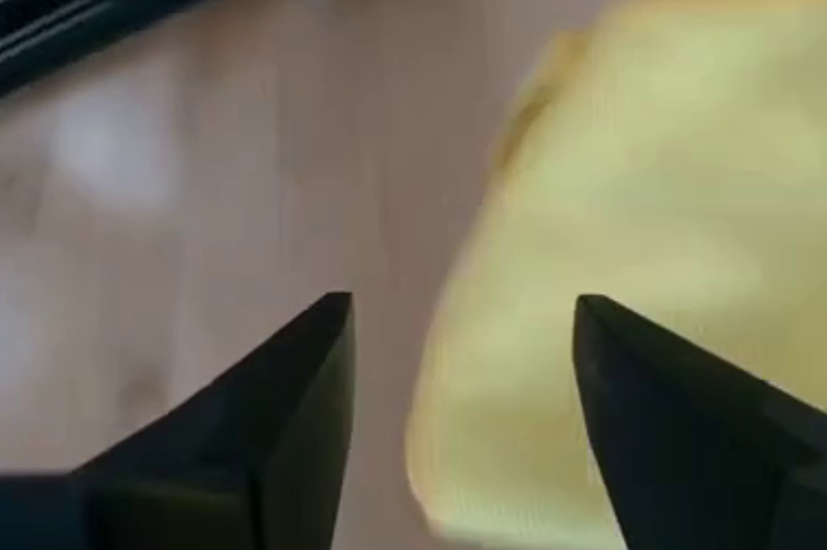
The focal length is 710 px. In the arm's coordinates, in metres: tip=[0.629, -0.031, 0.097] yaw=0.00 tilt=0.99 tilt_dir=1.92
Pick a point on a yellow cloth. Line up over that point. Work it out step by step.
Yellow cloth: at (801, 166)
Going straight down, the gripper lands at: (621, 459)
Error right in the image ≈ 0.059 m
Error up in the image ≈ 0.059 m
Image right, in the arm's axes = (cos(yaw), sin(yaw)) = (cos(0.00), sin(0.00)) = (1.000, 0.000)
Image up, in the arm's axes = (-sin(yaw), cos(yaw)) = (0.000, 1.000)
Move = error right · image right + error up · image up = 0.059 · (1.000, 0.000) + 0.059 · (0.000, 1.000) = (0.059, 0.059) m
Target = tip + move = (0.629, -0.031) + (0.059, 0.059) = (0.688, 0.028) m
Distance to move = √(0.059² + 0.059²) = 0.083 m
Lined up already (within 0.02 m)? 0.083 ≥ 0.02, so no
